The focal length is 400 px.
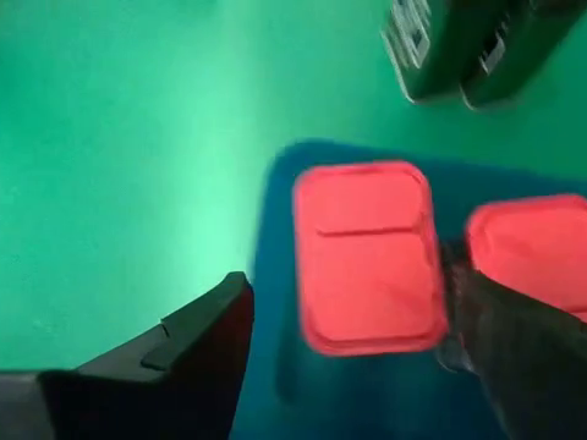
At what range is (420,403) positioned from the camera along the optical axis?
0.656 feet

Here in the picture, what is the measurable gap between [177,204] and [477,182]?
175 millimetres

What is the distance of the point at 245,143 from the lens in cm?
24.1

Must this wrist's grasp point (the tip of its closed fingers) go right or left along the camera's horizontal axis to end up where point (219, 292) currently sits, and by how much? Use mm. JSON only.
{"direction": "left", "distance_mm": 34}

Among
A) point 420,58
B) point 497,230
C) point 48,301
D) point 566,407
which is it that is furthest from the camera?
point 48,301

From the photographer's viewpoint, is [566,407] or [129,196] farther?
[129,196]

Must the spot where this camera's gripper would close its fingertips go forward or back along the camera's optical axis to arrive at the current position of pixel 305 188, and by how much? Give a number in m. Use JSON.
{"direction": "forward", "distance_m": 0.031}

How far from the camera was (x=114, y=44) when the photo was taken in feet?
0.863

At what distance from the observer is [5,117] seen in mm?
256

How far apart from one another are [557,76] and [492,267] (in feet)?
0.589

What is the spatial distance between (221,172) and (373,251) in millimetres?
132

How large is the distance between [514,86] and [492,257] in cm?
13.3

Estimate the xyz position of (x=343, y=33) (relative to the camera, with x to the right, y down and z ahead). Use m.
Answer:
(0.032, -0.120, 0.254)

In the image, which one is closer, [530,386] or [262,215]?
[530,386]

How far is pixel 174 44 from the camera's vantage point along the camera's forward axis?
0.260 m

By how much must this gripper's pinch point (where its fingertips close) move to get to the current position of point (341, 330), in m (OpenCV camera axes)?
(-0.001, 0.016, 0.019)

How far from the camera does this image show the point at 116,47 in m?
0.262

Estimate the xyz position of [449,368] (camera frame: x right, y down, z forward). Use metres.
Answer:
(0.081, 0.077, 0.199)

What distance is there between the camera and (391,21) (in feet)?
0.731

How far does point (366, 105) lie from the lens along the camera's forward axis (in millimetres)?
241

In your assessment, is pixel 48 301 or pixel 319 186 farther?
pixel 48 301

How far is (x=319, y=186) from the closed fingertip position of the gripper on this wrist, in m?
0.045

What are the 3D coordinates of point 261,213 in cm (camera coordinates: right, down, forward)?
(-1.8, -0.4, 23.0)

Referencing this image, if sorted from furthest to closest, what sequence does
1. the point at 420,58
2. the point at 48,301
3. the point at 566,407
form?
1. the point at 48,301
2. the point at 420,58
3. the point at 566,407

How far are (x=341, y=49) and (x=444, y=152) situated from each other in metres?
0.093

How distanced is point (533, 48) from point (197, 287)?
20.8 cm

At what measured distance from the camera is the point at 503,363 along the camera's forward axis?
8.0 cm
